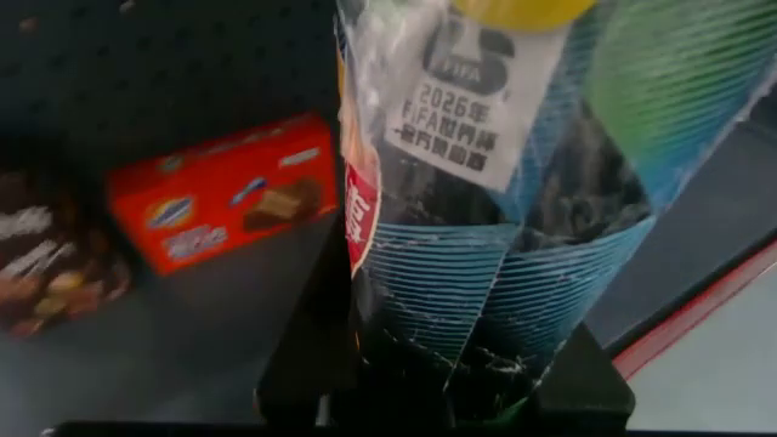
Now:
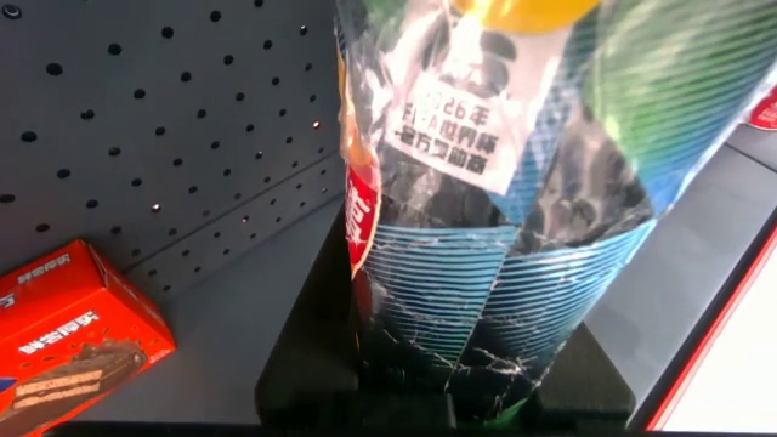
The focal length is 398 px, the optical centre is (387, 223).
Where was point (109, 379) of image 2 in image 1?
[300, 212]
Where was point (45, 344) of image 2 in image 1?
[291, 162]
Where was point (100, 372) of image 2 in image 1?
[299, 202]
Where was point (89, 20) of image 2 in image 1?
out of view
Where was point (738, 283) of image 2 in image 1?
[769, 247]
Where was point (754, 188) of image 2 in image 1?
out of view
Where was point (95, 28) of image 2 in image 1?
out of view
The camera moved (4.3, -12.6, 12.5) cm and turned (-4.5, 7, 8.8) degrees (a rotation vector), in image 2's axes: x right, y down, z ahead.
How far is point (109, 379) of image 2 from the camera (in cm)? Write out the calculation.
Same point in image 1: (300, 212)
Lens distortion: small
Corrected for the turn = (300, 212) rotated by (4.5, -7, -8.8) degrees = (244, 198)
Parallax in y = 198 - 379 = -181 px
Pixels from centre = 198 - 223 = -25 px
Depth = (focal length × move down - pixels from centre × move ahead) / parallax = (398 × (-12.6) - (-25) × 12.5) / (-181) = (-5014.8 - (-312.5)) / (-181) = -4702.3 / (-181) = 26.0 cm
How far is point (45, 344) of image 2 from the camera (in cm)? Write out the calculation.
Same point in image 1: (291, 162)
Lens distortion: small
Corrected for the turn = (291, 162) rotated by (4.5, -7, -8.8) degrees = (225, 147)
Parallax in y = 147 - 344 = -197 px
Pixels from centre = 147 - 223 = -76 px
Depth = (focal length × move down - pixels from centre × move ahead) / parallax = (398 × (-12.6) - (-76) × 12.5) / (-197) = (-5014.8 - (-950)) / (-197) = -4064.8 / (-197) = 20.6 cm
